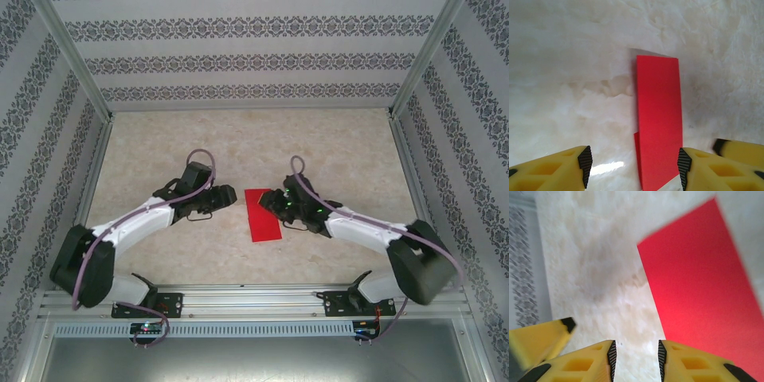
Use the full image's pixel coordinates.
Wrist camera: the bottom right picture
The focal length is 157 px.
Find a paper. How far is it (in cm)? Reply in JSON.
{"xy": [700, 282], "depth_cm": 15.5}
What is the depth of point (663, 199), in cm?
17.9
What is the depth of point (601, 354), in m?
0.072
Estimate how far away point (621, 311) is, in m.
0.259
